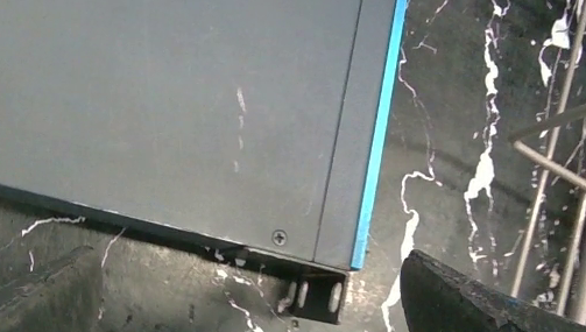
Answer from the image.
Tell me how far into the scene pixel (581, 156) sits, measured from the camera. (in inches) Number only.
12

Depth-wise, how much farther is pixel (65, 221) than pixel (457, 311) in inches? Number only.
3

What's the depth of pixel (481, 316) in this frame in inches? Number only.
4

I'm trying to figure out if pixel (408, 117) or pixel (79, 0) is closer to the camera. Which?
pixel (79, 0)

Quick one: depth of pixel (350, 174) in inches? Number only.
8

